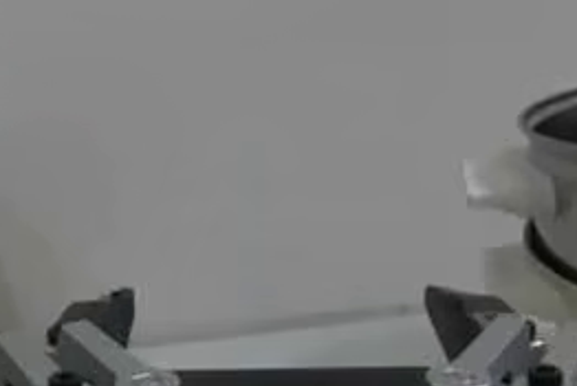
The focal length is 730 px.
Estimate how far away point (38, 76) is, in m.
0.714
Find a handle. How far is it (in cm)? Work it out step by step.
Pixel: (505, 184)
Endpoints: (465, 183), (549, 183)
Size in pixels = 549 - 465 = 84 px
Actual size ≈ 4.5 cm
Depth = focal length * actual size / size in pixels = 730 * 4.5 / 84 = 39.1 cm
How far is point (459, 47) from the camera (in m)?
0.670
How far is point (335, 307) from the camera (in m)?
0.726
